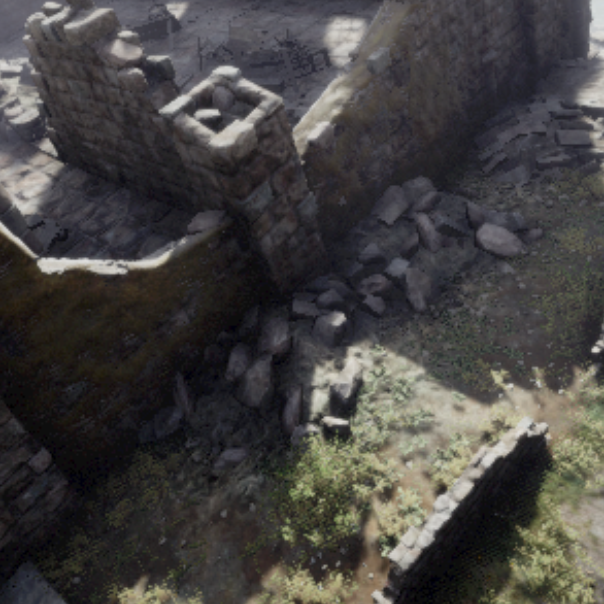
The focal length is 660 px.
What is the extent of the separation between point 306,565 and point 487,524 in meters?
2.32

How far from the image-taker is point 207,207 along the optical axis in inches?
439

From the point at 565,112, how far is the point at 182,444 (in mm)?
11172

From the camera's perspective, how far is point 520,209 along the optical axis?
13342mm

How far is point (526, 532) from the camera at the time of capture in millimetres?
8386

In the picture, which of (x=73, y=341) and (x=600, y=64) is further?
(x=600, y=64)

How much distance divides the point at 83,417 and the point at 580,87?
44.5ft

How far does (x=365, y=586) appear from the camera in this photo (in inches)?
339

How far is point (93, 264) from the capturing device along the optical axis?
9259 millimetres

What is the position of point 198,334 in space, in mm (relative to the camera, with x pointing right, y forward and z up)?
(-1669, 10942, -450)

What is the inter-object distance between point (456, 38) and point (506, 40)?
2.24m

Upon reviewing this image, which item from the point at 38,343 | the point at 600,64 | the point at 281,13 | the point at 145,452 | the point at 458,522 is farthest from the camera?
the point at 281,13

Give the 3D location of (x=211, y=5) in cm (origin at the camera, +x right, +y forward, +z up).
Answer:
(-318, 2167, 1042)

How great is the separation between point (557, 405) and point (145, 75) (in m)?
8.34

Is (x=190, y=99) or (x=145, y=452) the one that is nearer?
(x=190, y=99)

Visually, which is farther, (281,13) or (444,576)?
(281,13)

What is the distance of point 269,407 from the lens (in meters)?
10.4

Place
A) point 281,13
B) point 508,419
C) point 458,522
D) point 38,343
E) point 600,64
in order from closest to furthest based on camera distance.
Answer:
1. point 458,522
2. point 38,343
3. point 508,419
4. point 600,64
5. point 281,13

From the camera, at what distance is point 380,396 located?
1054cm

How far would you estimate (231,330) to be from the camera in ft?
37.6

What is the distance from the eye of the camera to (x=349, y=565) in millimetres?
8815

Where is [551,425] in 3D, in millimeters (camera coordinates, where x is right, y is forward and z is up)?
(3463, 9572, -1628)

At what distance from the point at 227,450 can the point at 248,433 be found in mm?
382
